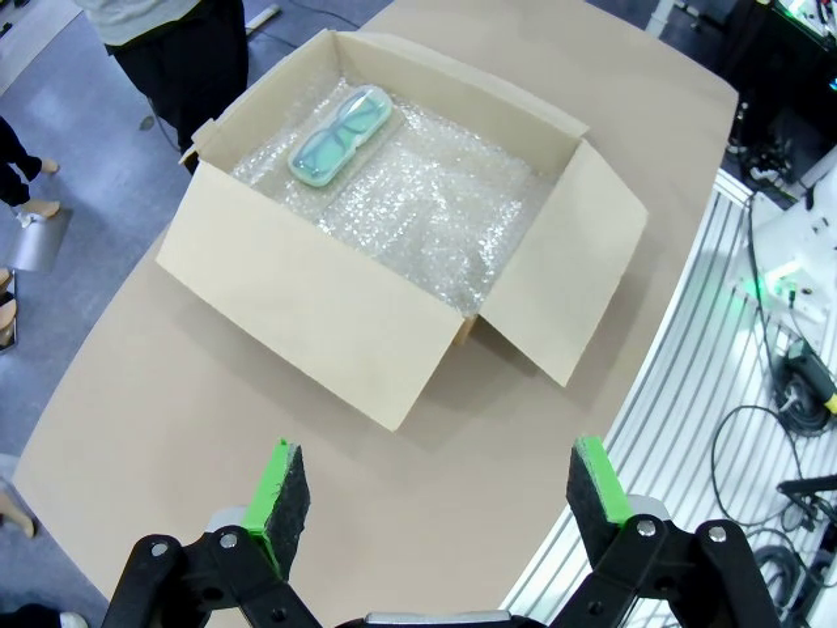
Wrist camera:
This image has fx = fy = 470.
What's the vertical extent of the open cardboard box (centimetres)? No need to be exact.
11
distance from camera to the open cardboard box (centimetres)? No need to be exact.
44
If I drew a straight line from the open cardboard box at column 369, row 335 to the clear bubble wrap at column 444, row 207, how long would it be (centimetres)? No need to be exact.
21
